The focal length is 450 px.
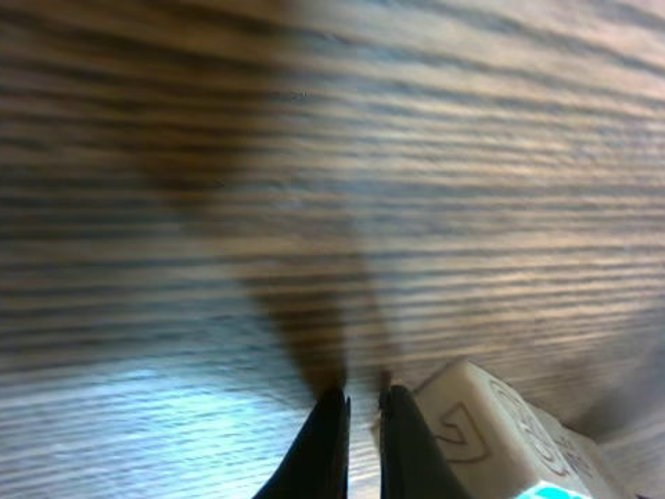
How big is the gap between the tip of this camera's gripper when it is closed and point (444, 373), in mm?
22

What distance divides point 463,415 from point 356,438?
0.030 meters

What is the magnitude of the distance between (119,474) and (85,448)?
0.43 inches

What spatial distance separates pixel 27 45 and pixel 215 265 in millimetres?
34

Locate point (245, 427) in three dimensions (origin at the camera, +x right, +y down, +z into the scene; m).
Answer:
(-0.018, 0.037, 0.093)

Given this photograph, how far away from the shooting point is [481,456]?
82mm

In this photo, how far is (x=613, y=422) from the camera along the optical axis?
14.9cm

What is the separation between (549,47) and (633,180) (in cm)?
3.7

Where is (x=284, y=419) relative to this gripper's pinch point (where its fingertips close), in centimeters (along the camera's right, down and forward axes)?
(-1.5, 0.2, 0.0)

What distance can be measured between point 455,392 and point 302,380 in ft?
0.107

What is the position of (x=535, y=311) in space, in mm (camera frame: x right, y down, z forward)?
(46, 14, 98)

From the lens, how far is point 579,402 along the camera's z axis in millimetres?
133

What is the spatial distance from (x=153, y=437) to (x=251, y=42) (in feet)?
0.240

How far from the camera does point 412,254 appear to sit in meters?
0.078

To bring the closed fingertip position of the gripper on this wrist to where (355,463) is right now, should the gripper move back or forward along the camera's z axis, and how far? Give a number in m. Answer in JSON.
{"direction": "forward", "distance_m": 0.021}

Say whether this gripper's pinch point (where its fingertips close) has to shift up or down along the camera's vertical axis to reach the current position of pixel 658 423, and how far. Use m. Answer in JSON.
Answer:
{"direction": "down", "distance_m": 0.033}

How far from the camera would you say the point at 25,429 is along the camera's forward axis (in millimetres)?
77

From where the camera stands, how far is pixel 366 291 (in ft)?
0.263

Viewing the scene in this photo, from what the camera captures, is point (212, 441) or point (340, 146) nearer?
point (340, 146)

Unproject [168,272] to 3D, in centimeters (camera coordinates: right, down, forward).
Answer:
(-2.4, 0.3, 6.7)

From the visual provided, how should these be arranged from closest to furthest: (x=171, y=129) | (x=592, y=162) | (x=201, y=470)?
1. (x=171, y=129)
2. (x=592, y=162)
3. (x=201, y=470)

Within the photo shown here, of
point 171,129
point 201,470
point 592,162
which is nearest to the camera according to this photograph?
point 171,129

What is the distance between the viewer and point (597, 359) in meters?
0.120

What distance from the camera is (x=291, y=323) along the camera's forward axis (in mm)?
80

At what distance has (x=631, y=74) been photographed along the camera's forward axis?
68mm

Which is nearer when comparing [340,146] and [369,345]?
[340,146]
